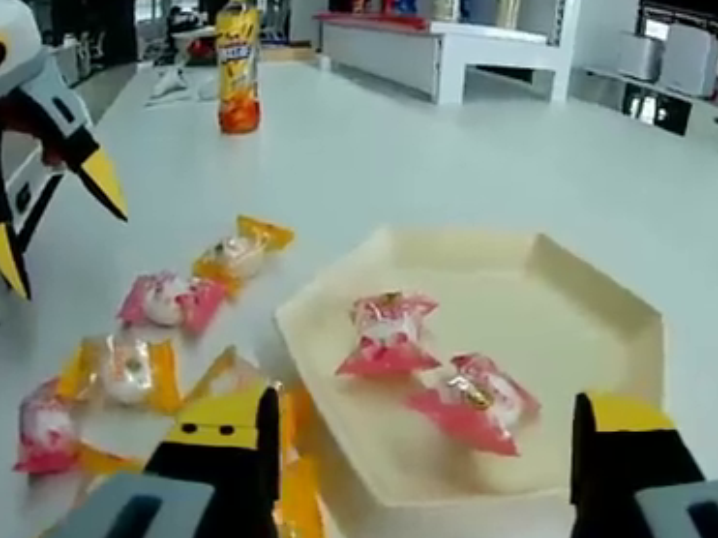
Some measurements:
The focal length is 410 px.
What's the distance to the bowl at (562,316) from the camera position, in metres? 0.237 metres
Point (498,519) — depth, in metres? 0.143 metres
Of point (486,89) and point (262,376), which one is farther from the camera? Point (486,89)
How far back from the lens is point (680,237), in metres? 0.327 metres
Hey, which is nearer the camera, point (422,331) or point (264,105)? Point (422,331)
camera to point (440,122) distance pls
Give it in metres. 0.631 metres
